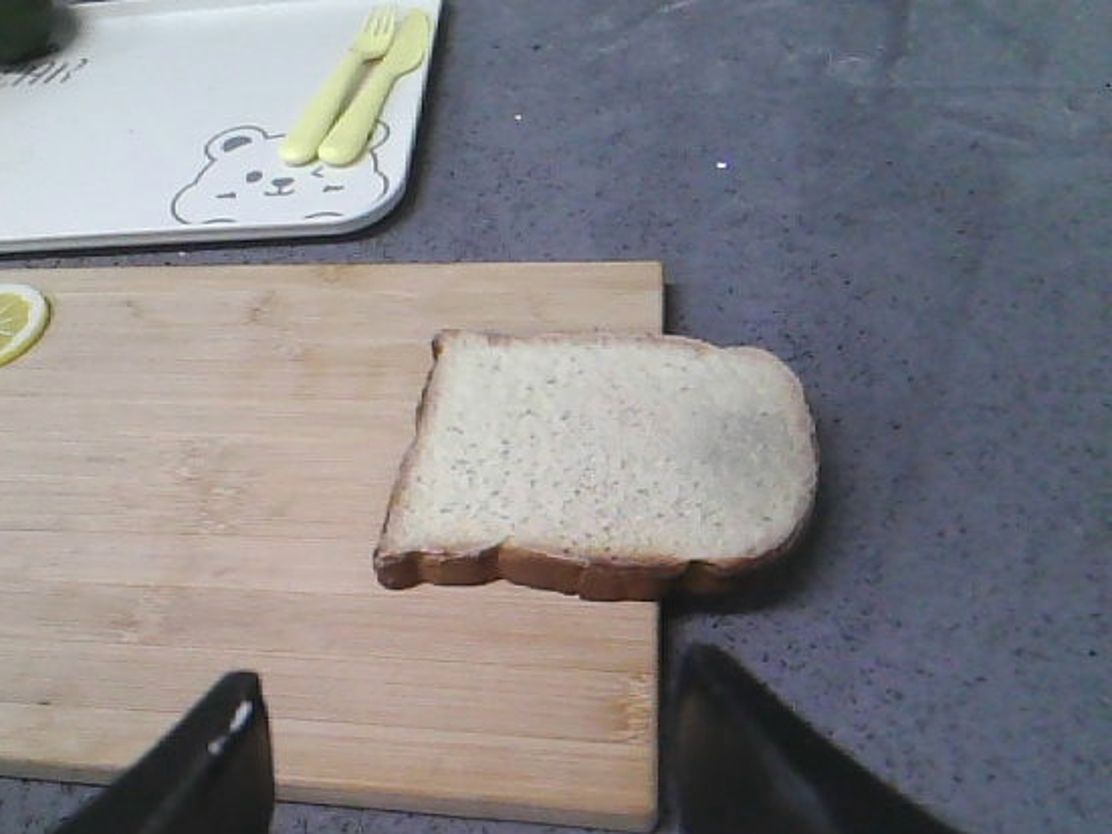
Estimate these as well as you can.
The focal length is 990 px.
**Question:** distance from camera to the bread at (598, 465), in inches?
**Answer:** 13.0

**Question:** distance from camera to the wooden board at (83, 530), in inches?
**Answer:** 14.3

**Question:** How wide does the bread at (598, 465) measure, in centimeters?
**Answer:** 13.5

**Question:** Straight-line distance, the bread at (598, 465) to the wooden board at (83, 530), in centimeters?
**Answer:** 18.7

